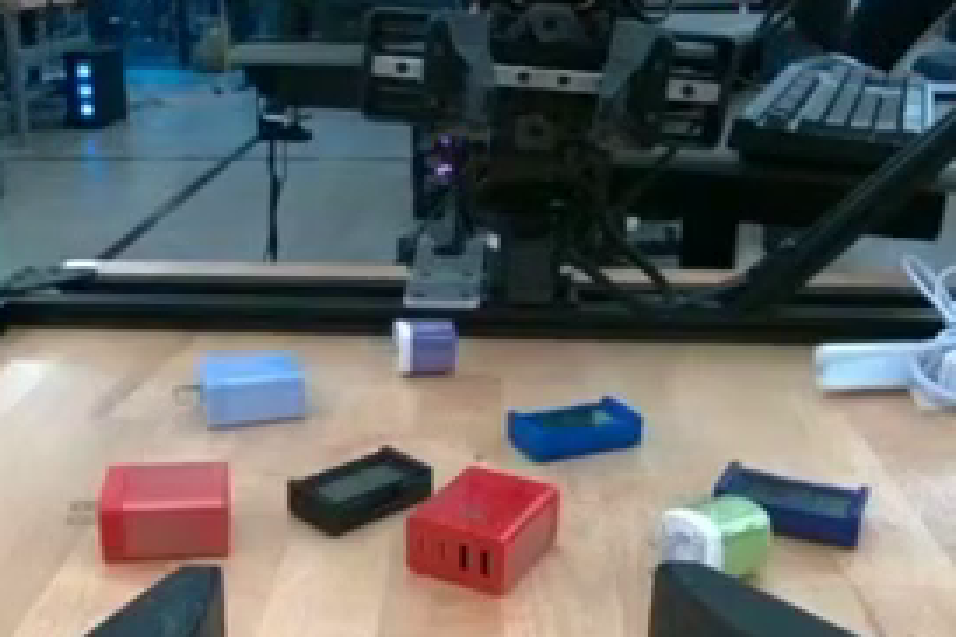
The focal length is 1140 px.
Input: Would a finger opening of 90 mm be wide enough for the red block at <485, 526>? Reply YES or NO.
Output: YES.
Input: When the red block at <485, 526> is moved to the pale blue block at <253, 379>, does it go right or left in the photo?
Output: left
Input: To get the pale blue block at <253, 379> onto the red block at <485, 526>, is the required image direction down or up?
Output: down
